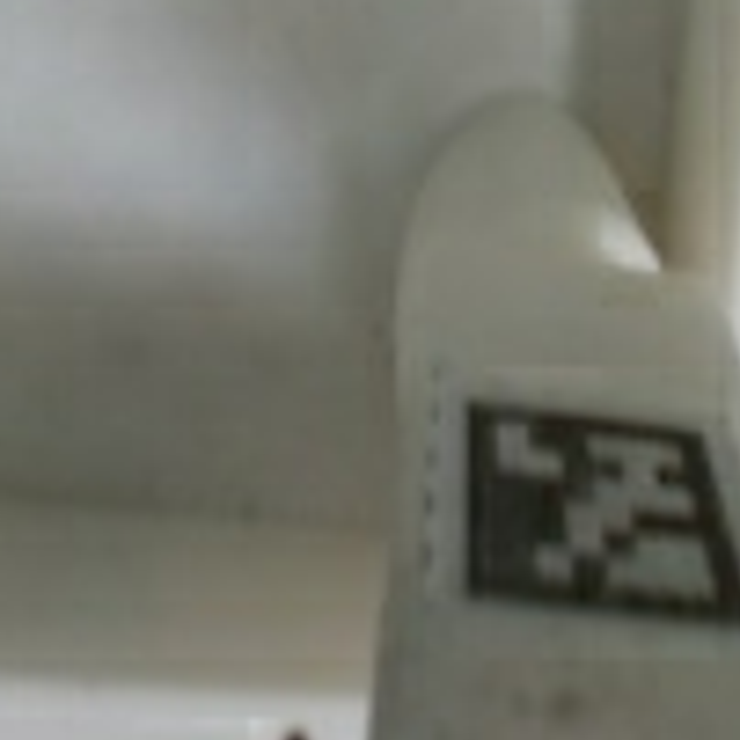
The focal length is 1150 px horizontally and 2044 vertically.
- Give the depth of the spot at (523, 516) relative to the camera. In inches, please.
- 3.4 in
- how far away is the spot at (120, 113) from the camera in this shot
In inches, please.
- 5.6 in
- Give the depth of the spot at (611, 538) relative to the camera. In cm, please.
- 8.4 cm
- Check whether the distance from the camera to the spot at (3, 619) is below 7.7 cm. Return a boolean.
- false
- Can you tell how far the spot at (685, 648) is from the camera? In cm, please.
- 7.6 cm
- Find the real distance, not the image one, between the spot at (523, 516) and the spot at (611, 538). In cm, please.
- 0.7 cm
